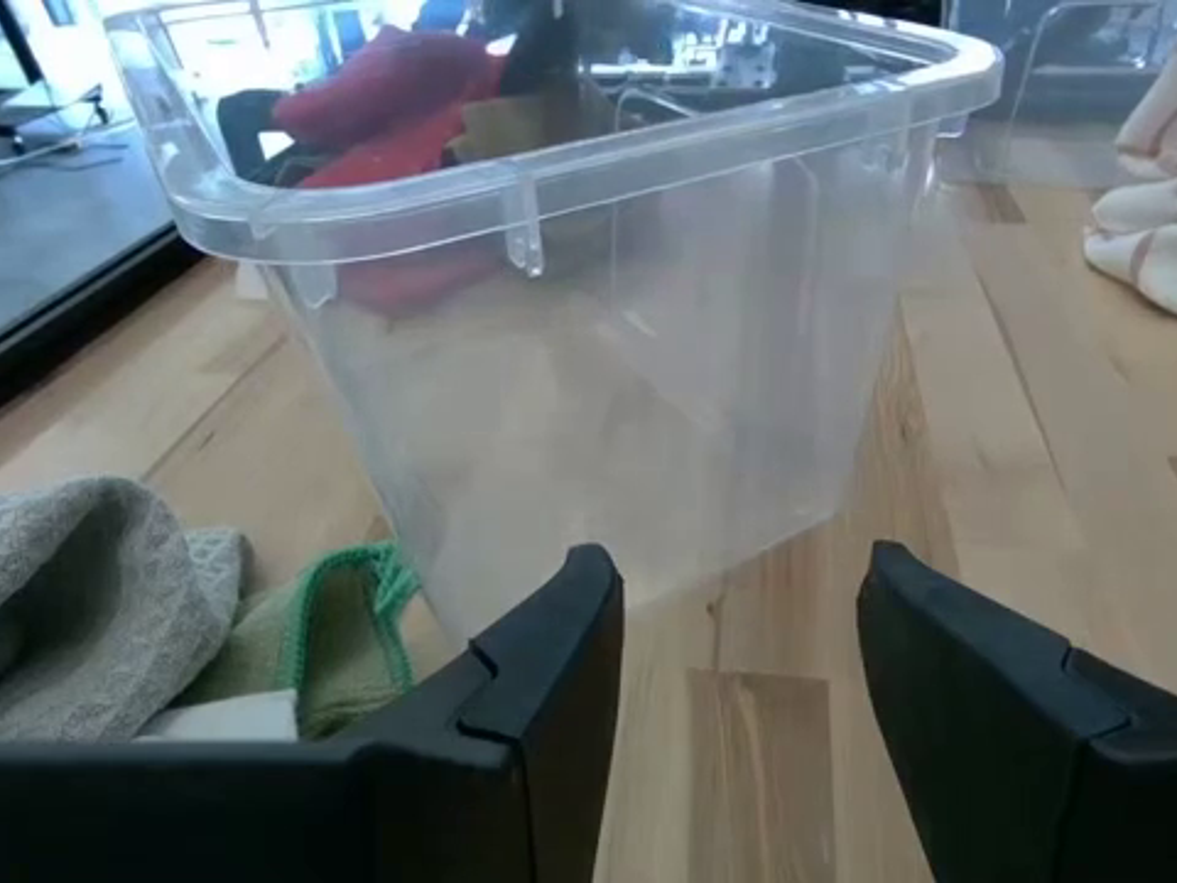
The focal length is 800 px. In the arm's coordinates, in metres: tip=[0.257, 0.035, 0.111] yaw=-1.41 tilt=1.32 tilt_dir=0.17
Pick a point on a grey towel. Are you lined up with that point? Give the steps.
Grey towel: pixel (55, 602)
Spot straight below the gripper: below the picture
Gap right in the picture ≈ -0.162 m
Gap up in the picture ≈ 0.059 m
Picture right, in the arm's axes = (cos(yaw), sin(yaw)) = (cos(-1.41), sin(-1.41)) = (0.160, -0.987)
Picture up, in the arm's axes = (-sin(yaw), cos(yaw)) = (0.987, 0.160)
Move = gap right × picture right + gap up × picture up = -0.162 × (0.160, -0.987) + 0.059 × (0.987, 0.160) = (0.032, 0.169) m
Goal = tip + move = (0.257, 0.035) + (0.032, 0.169) = (0.289, 0.204) m
Length of the move = √(0.032² + 0.169²) = 0.172 m
Lined up (within 0.02 m)? 0.172 ≥ 0.02, so no
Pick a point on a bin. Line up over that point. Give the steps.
Bin: pixel (562, 197)
Spot straight below the gripper: below the picture
Gap right in the picture ≈ -0.025 m
Gap up in the picture ≈ 0.057 m
Picture right, in the arm's axes = (cos(yaw), sin(yaw)) = (cos(-1.41), sin(-1.41)) = (0.160, -0.987)
Picture up, in the arm's axes = (-sin(yaw), cos(yaw)) = (0.987, 0.160)
Move = gap right × picture right + gap up × picture up = -0.025 × (0.160, -0.987) + 0.057 × (0.987, 0.160) = (0.052, 0.034) m
Goal = tip + move = (0.257, 0.035) + (0.052, 0.034) = (0.309, 0.069) m
Length of the move = √(0.052² + 0.034²) = 0.062 m
Lined up before the move (within 0.02 m)? 0.062 ≥ 0.02, so no
